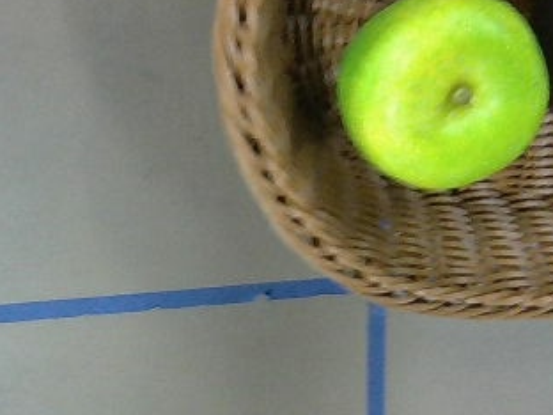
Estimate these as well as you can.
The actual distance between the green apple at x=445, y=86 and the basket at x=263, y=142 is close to 7.3 cm.
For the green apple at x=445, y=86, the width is 8.1 cm.
